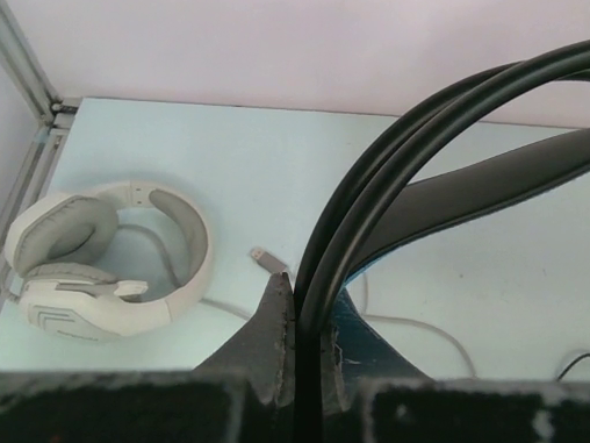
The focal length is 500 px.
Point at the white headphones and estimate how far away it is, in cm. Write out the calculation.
Location: (80, 304)
Edge pixels: (23, 276), (211, 243)
Size in pixels = √((211 − 23)² + (276 − 243)²) = 191 px
True size ≈ 18.6 cm
Depth = focal length × true size ÷ size in pixels = 500 × 18.6 ÷ 191 = 48.7 cm
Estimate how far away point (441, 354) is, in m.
0.55
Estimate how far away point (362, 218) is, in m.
0.10
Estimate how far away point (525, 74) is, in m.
0.11
